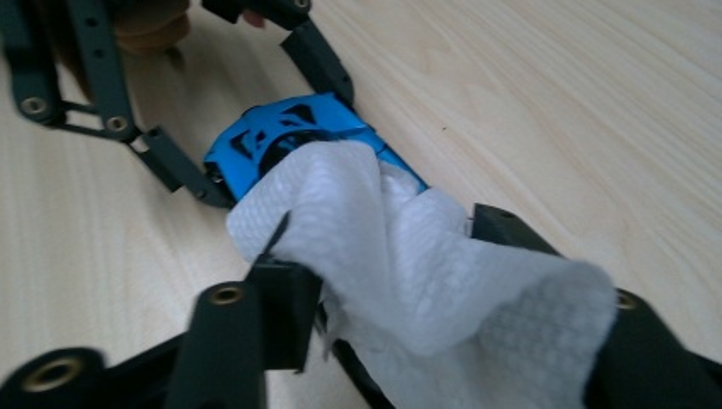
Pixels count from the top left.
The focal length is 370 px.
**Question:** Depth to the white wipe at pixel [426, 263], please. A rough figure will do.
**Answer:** 3 inches from the camera.

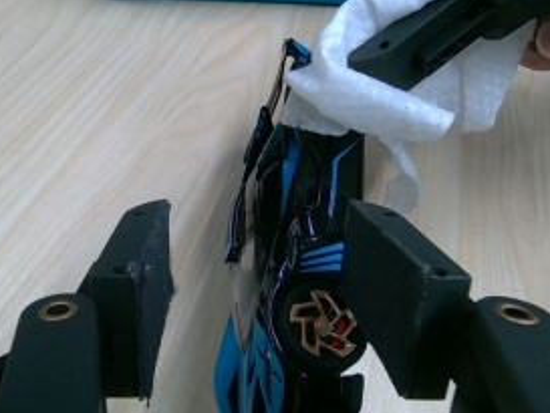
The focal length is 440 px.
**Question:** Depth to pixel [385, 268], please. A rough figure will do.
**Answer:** 3 inches from the camera.

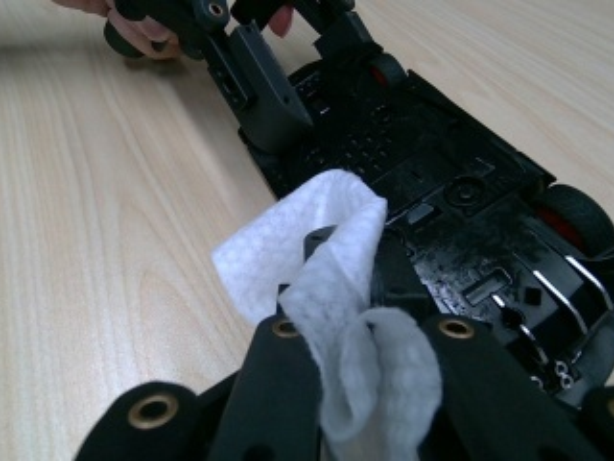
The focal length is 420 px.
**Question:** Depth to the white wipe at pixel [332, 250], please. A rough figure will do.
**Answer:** 3 inches from the camera.

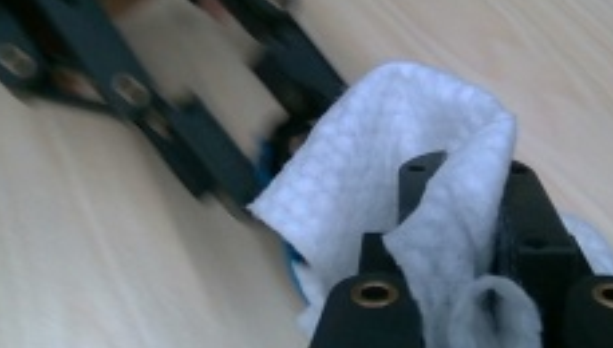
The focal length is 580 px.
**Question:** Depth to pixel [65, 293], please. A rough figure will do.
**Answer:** 7 inches from the camera.

